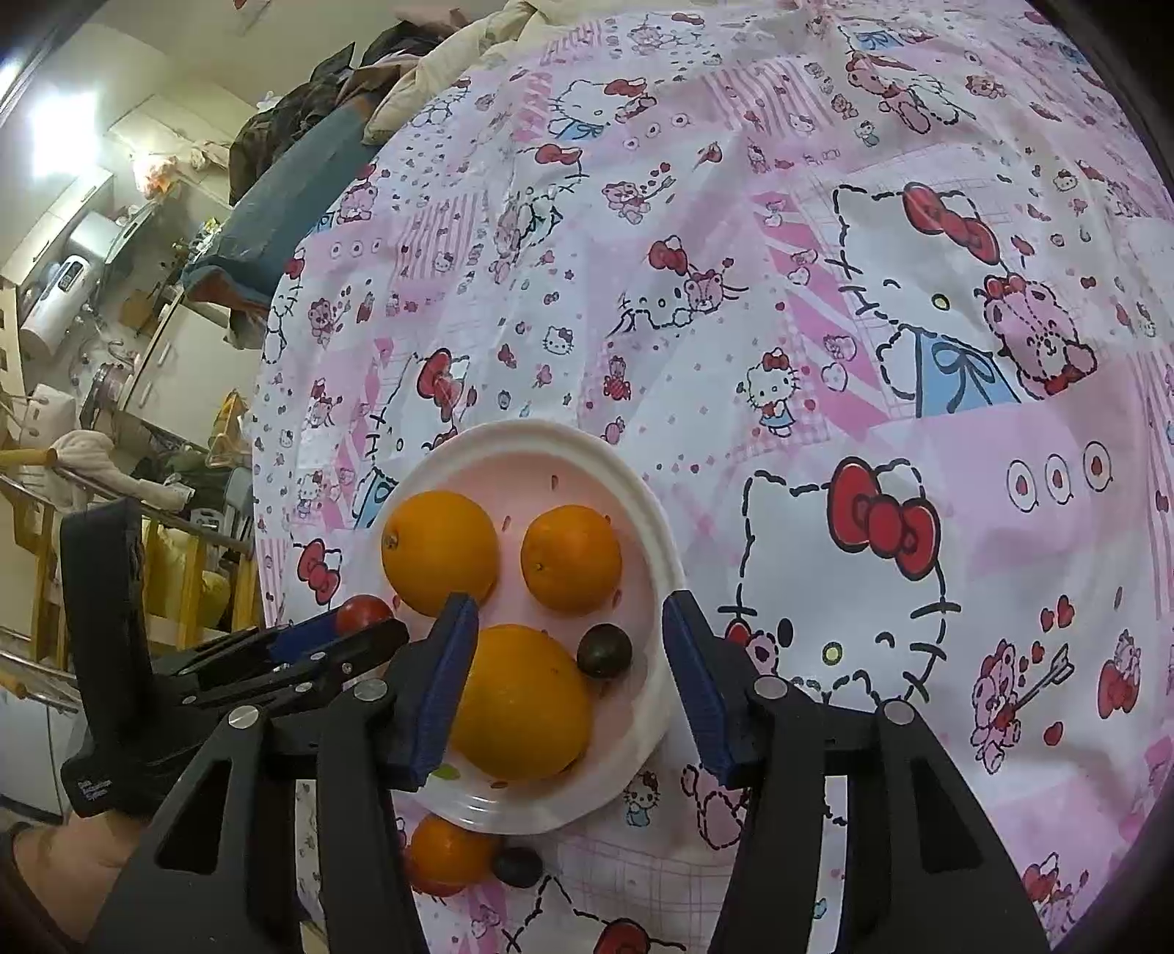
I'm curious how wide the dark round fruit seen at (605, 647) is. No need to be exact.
About 0.02 meters.
